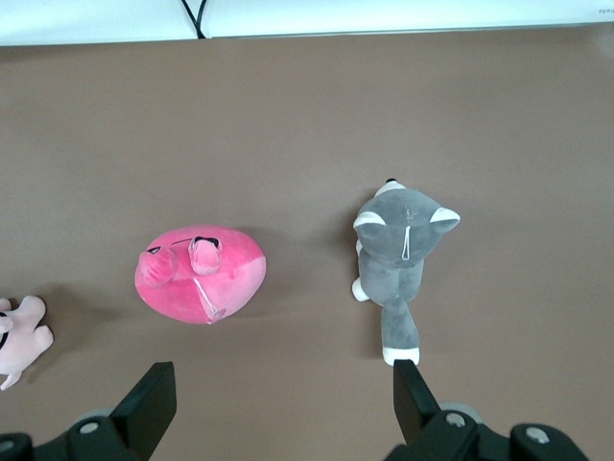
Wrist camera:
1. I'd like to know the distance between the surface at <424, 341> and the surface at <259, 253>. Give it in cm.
approximately 32.5 centimetres
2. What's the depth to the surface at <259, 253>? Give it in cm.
approximately 57.1 centimetres
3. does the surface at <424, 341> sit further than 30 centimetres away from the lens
yes
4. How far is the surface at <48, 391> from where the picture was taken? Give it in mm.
approximately 634 millimetres
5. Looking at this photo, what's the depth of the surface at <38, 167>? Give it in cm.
approximately 63.5 centimetres
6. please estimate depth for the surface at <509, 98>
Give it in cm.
approximately 64.3 centimetres
